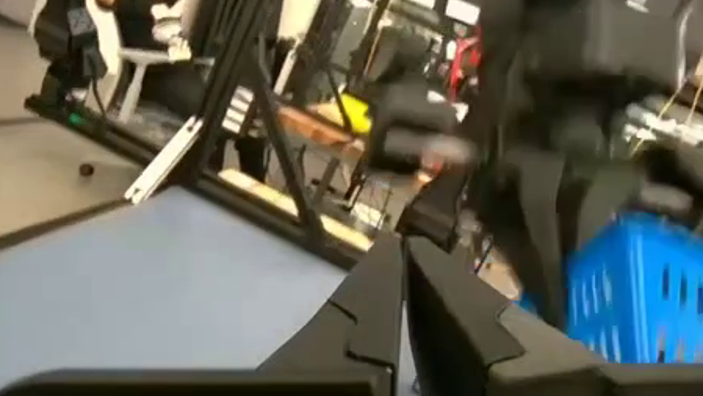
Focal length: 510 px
### Compared with point column 210, row 273, is point column 281, row 207 farther from the camera? (Y/N)
Y.

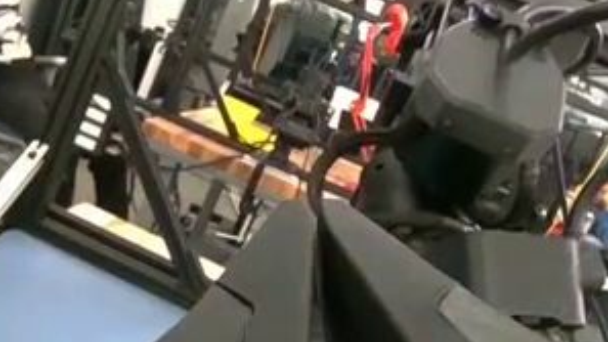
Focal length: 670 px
### Compared with point column 203, row 269, is point column 572, row 21 farther from the camera? (Y/N)
N.

